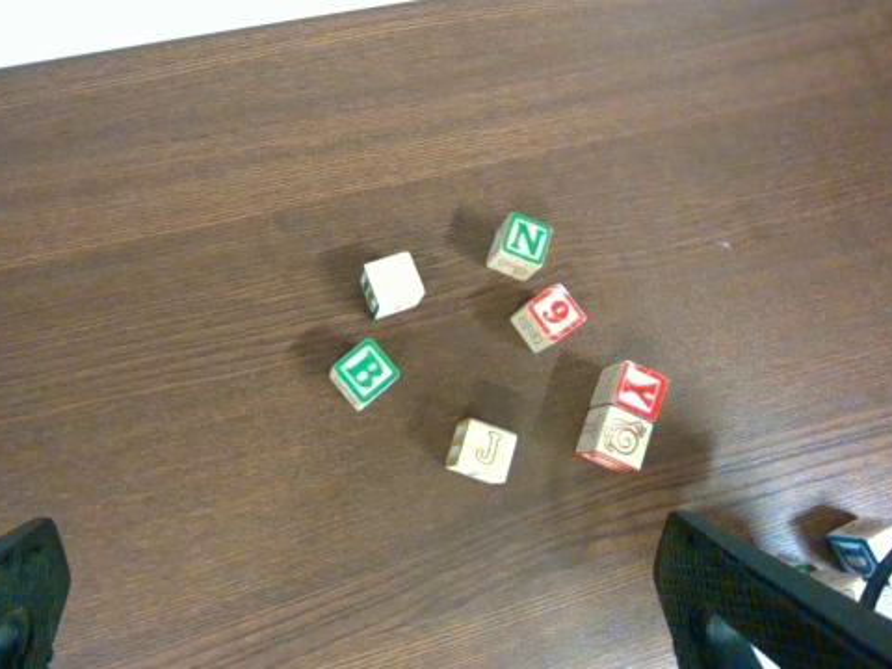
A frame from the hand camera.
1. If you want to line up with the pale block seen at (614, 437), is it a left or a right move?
right
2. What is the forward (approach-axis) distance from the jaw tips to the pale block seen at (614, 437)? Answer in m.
0.233 m
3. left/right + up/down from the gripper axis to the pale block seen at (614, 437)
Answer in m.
right by 0.151 m / down by 0.146 m
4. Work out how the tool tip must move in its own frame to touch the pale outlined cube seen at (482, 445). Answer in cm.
right by 6.8 cm / down by 14.4 cm / forward by 22.3 cm
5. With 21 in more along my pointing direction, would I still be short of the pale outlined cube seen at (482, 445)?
no
